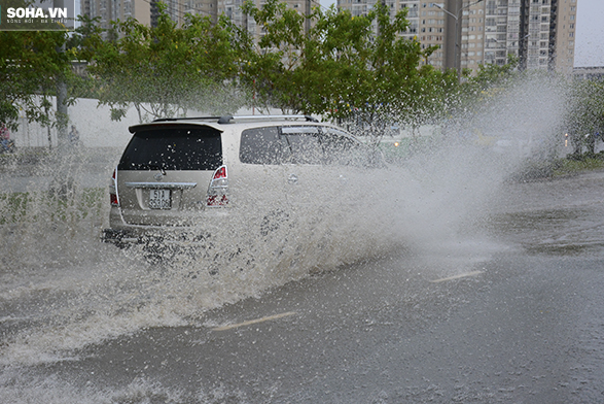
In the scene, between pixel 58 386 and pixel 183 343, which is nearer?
pixel 58 386

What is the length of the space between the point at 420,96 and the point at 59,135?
16876 millimetres

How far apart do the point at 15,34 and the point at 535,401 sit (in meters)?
10.3

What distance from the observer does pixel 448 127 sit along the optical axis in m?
34.2

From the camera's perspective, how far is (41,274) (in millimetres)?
7816

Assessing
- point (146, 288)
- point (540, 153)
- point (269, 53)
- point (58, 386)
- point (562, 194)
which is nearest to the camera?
point (58, 386)

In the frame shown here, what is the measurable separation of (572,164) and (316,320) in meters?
25.9

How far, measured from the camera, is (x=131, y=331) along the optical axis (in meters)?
5.32

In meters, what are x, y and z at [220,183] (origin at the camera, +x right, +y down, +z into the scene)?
(-0.85, -0.19, 7.00)

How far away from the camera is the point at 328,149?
8122 mm

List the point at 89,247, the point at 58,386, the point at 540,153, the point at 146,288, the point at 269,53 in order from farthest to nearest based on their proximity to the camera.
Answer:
the point at 540,153, the point at 269,53, the point at 89,247, the point at 146,288, the point at 58,386

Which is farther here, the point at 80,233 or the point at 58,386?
the point at 80,233

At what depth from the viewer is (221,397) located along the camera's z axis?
13.2 ft

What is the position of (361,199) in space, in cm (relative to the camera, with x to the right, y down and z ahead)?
(74, -3, 842)

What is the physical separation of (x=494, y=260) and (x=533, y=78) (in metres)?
39.9

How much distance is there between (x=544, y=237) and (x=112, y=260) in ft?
20.7

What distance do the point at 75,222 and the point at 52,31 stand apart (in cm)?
341

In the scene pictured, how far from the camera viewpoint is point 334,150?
323 inches

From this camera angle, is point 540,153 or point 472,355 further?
point 540,153

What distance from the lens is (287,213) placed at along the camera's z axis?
7.31 m

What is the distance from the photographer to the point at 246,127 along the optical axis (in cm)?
737

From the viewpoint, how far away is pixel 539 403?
3928 millimetres

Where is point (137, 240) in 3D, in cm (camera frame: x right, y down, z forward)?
(-183, 43, 748)
